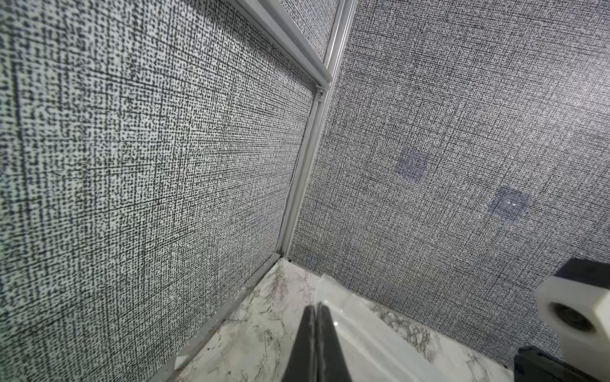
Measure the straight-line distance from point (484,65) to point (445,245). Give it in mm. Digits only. 395
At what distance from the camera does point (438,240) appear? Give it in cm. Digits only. 55.2
